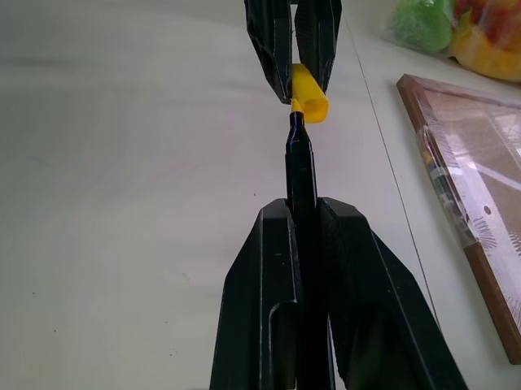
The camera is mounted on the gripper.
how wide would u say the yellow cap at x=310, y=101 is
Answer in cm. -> 1.2 centimeters.
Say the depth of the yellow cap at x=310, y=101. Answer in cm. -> 12.3 centimeters.
